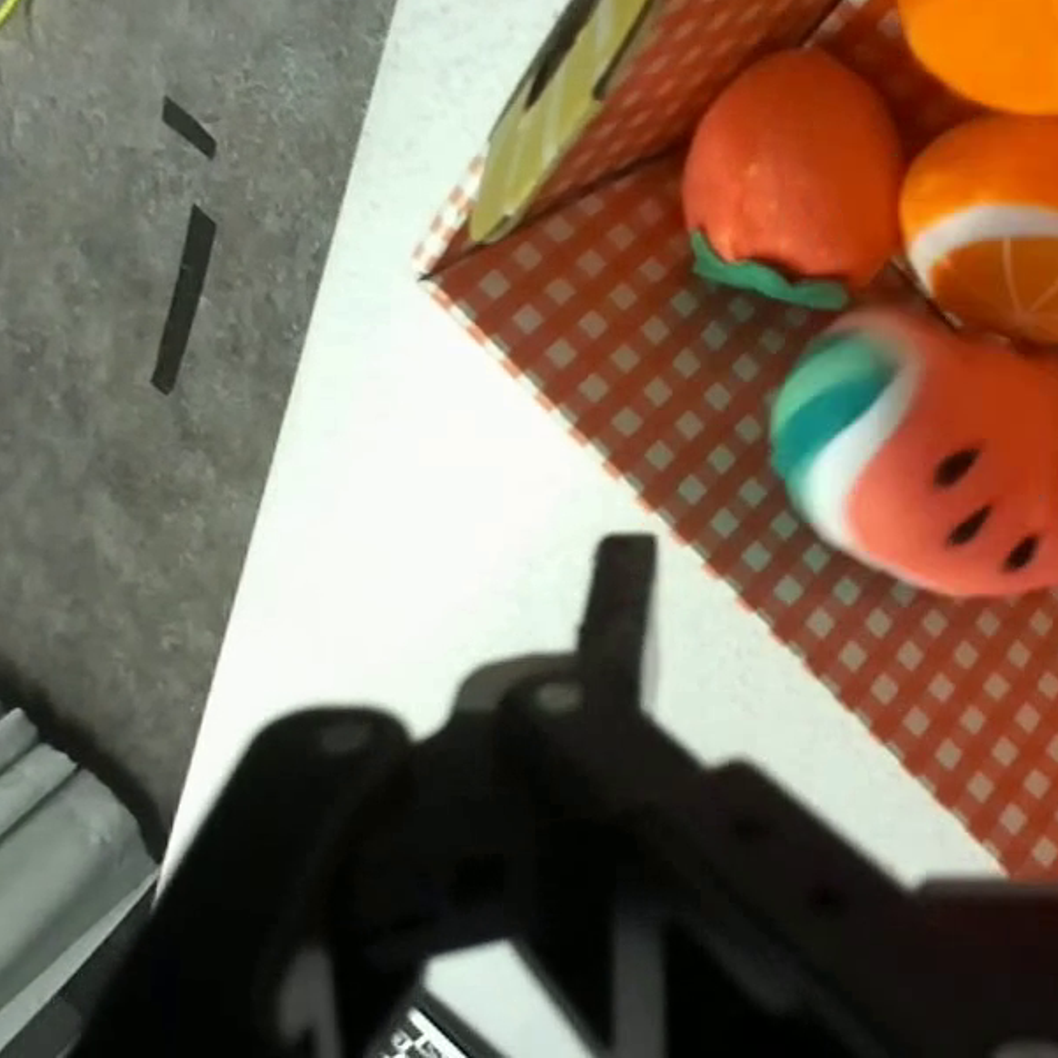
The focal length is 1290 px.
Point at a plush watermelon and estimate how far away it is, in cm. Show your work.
Location: (1002, 470)
Edges: (983, 594), (1051, 354)
Apparent span = sqrt((1051 - 983)^2 + (594 - 354)^2) = 249 px
Physical span: about 5.5 cm
Distance from the camera = focal length * physical span / apparent span = 1290 * 5.5 / 249 = 28.5 cm
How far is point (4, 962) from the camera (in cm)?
371.2
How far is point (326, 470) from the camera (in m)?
0.54
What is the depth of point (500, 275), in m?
0.29
